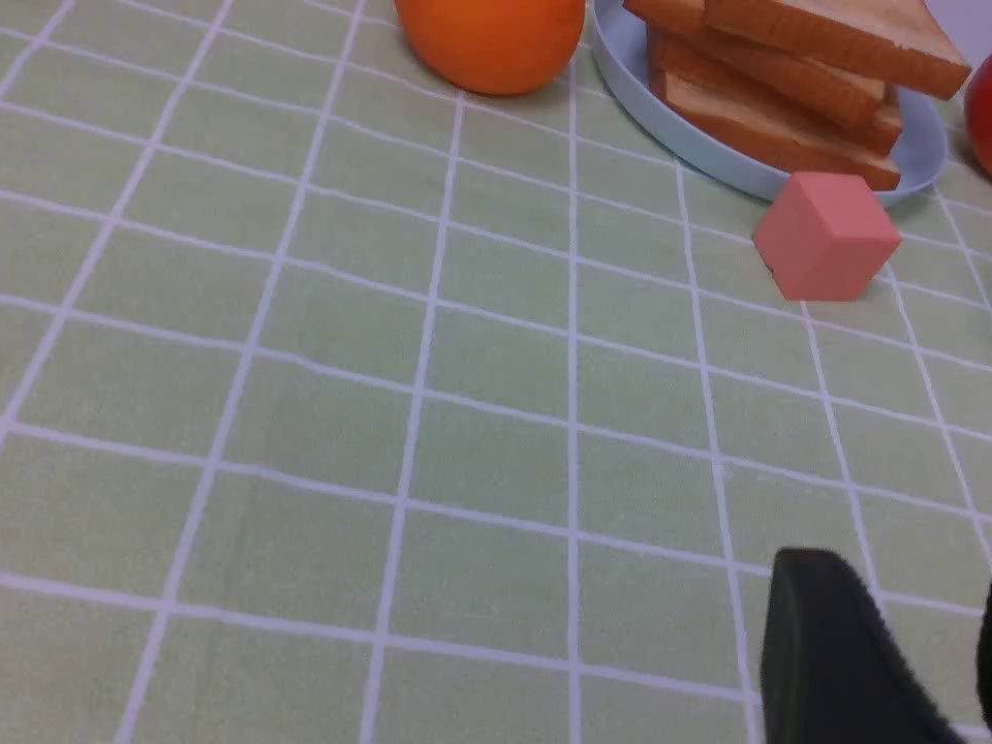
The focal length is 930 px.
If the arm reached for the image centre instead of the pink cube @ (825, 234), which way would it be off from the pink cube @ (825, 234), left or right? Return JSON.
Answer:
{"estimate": "left"}
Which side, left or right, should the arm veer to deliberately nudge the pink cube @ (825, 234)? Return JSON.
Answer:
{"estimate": "right"}
